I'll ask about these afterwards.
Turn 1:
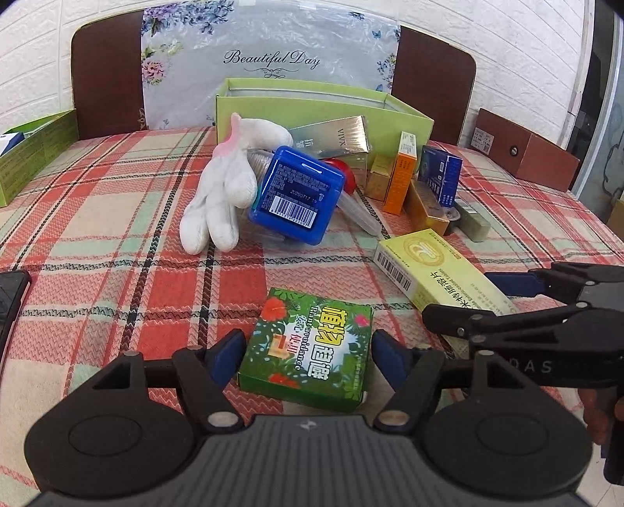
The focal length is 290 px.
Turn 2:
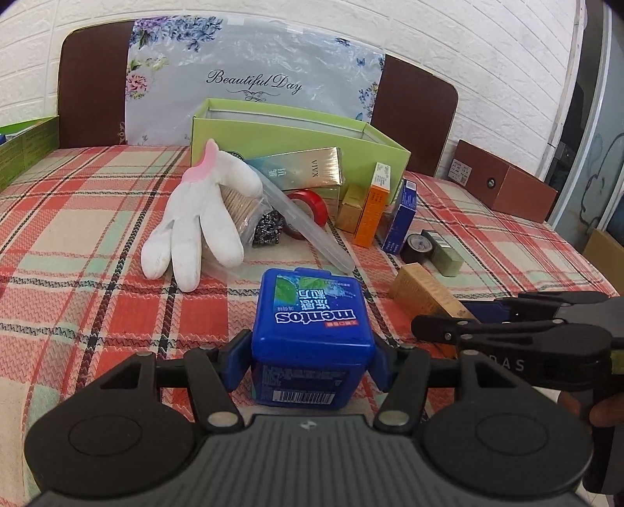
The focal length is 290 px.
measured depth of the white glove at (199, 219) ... 0.223 m
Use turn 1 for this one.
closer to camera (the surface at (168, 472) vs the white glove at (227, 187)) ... The surface at (168, 472)
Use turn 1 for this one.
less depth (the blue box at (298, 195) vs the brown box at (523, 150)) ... The blue box
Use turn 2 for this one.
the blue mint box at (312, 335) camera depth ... 0.113 m
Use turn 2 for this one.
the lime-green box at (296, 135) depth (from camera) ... 0.308 m
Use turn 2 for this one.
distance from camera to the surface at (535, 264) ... 0.400 m
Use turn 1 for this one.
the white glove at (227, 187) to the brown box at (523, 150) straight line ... 0.600 m
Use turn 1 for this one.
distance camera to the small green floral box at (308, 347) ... 0.137 m
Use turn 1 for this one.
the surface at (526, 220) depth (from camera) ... 0.361 m
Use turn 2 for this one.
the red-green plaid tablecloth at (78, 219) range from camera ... 0.232 m
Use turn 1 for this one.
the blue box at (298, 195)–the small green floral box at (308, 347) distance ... 0.103 m
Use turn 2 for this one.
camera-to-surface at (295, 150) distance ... 0.321 m
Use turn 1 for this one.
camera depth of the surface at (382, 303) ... 0.196 m
